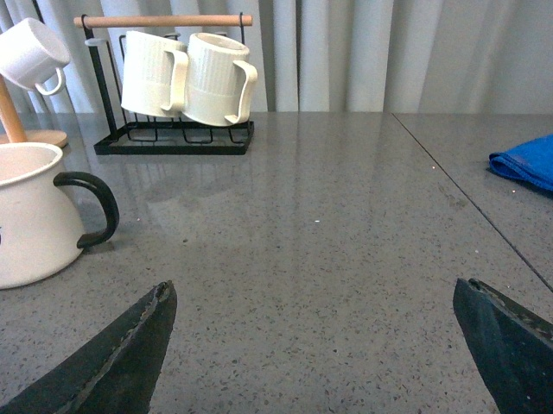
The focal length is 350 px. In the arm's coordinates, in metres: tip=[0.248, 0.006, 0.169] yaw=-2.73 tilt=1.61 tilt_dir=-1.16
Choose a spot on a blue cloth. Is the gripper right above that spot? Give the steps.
Blue cloth: at (523, 159)
Where the gripper would land: below the image
Error right in the image ≈ 0.279 m
Error up in the image ≈ 0.310 m
Image right, in the arm's axes = (cos(yaw), sin(yaw)) = (cos(-2.73), sin(-2.73)) = (-0.916, -0.400)
Image up, in the arm's axes = (-sin(yaw), cos(yaw)) = (0.400, -0.916)
Move = error right * image right + error up * image up = 0.279 * (-0.916, -0.400) + 0.310 * (0.400, -0.916) = (-0.132, -0.396) m
Goal = tip + move = (0.248, 0.006) + (-0.132, -0.396) = (0.116, -0.390) m
Distance to move = sqrt((-0.132)^2 + (-0.396)^2) = 0.417 m
Lined up (within 0.02 m)? 0.417 >= 0.02, so no
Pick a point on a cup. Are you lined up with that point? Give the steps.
Cup: at (34, 220)
Where the gripper would land: below the image
Error right in the image ≈ -0.182 m
Error up in the image ≈ 0.131 m
Image right, in the arm's axes = (cos(yaw), sin(yaw)) = (cos(-2.73), sin(-2.73)) = (-0.916, -0.400)
Image up, in the arm's axes = (-sin(yaw), cos(yaw)) = (0.400, -0.916)
Move = error right * image right + error up * image up = -0.182 * (-0.916, -0.400) + 0.131 * (0.400, -0.916) = (0.219, -0.047) m
Goal = tip + move = (0.248, 0.006) + (0.219, -0.047) = (0.467, -0.041) m
Distance to move = sqrt(0.219^2 + (-0.047)^2) = 0.224 m
Lined up (within 0.02 m)? 0.224 >= 0.02, so no
